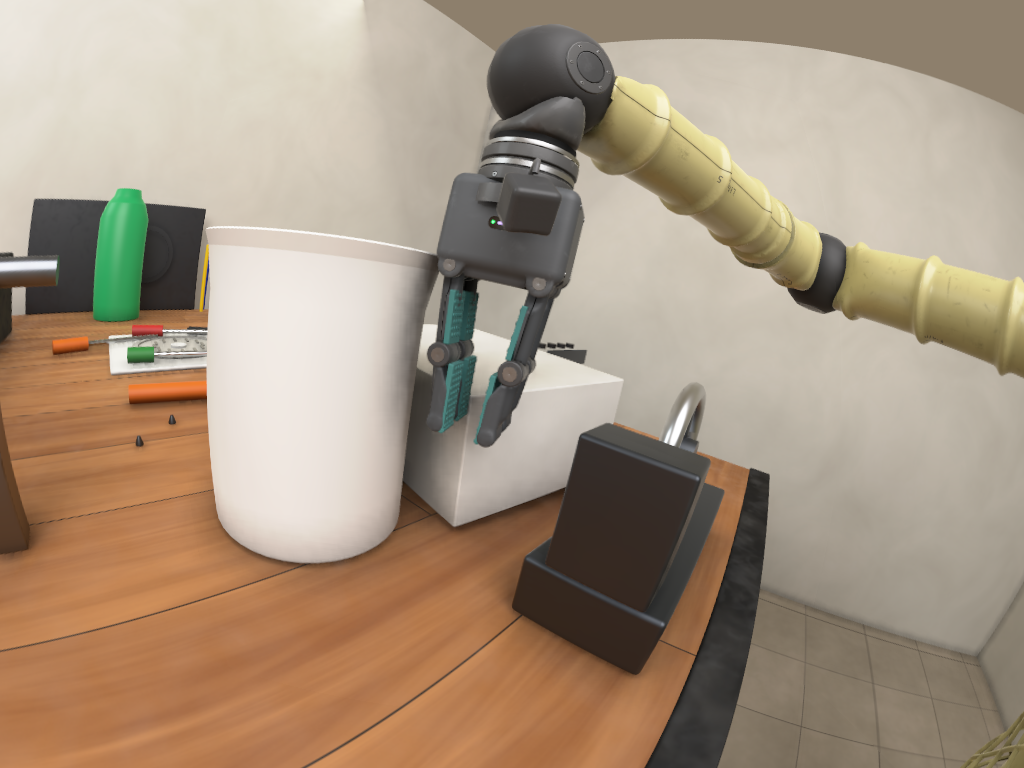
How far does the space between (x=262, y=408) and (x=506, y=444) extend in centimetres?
20.2

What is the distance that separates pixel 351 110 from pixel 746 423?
6.751ft

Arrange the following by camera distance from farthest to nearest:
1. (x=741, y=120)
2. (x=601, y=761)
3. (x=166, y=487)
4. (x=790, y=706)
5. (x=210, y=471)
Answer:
(x=741, y=120) > (x=790, y=706) > (x=210, y=471) > (x=166, y=487) > (x=601, y=761)

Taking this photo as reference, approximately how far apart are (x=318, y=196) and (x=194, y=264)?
23.40 inches

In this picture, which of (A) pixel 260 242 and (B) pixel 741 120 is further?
(B) pixel 741 120

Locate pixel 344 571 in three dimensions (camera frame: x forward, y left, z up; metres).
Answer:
(0.261, 0.119, -0.133)

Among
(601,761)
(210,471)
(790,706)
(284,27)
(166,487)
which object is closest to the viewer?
(601,761)

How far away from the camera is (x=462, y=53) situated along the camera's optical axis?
171.9 centimetres

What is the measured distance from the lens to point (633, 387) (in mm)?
1732

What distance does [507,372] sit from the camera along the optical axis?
24.8 centimetres

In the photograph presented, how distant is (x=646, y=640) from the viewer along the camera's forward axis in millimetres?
204

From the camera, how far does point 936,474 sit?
0.988 m

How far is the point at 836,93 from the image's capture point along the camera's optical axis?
1.051m

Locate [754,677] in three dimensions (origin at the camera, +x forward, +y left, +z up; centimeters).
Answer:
(94.4, -77.0, -93.2)

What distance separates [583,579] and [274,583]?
201 millimetres

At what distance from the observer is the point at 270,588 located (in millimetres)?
221

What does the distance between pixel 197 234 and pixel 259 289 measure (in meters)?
1.291

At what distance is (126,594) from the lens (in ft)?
0.522

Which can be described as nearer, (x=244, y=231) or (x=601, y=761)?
(x=601, y=761)

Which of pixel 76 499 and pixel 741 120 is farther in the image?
pixel 741 120

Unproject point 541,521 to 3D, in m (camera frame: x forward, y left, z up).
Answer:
(0.388, -0.028, -0.132)

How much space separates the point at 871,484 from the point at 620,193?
63.34 inches

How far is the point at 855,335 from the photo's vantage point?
118.4cm
